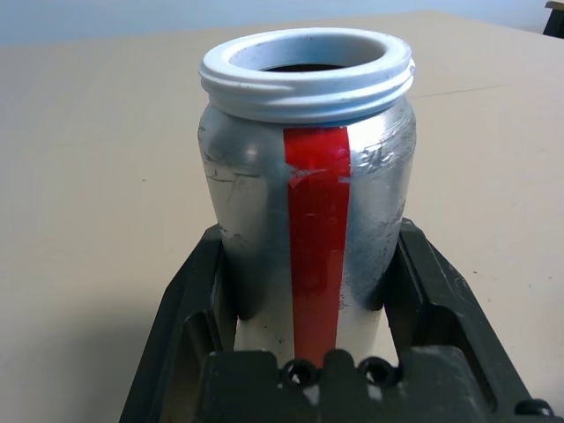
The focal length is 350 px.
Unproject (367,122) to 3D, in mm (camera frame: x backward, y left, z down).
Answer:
(-71, -17, -19)

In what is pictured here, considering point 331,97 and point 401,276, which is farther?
point 401,276

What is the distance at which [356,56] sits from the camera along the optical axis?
0.290 feet

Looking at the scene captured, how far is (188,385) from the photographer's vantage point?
74 mm

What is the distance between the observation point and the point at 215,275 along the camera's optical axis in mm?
89

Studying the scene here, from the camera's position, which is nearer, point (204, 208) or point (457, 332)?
point (457, 332)

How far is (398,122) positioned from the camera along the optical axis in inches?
2.95

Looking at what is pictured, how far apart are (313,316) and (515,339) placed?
0.436 feet

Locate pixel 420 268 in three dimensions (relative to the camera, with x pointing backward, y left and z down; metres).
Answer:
(-0.088, -0.034, 0.014)

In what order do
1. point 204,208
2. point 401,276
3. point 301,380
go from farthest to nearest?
point 204,208, point 401,276, point 301,380

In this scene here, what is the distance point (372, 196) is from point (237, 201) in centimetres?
3.0

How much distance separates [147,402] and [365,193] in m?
0.058

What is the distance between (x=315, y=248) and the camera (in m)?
0.081

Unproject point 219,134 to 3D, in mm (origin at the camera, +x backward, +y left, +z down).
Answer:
(-76, 14, -17)

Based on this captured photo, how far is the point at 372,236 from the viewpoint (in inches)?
3.27

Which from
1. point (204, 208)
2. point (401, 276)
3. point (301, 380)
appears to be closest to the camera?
point (301, 380)

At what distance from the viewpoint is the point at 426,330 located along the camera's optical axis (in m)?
0.082

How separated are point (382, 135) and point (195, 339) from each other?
0.202ft

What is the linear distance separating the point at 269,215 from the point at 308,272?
0.019 m

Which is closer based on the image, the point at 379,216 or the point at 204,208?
the point at 379,216

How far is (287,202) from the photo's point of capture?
0.074m

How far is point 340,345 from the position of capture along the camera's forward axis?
0.102 meters

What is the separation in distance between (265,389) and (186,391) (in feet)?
0.079
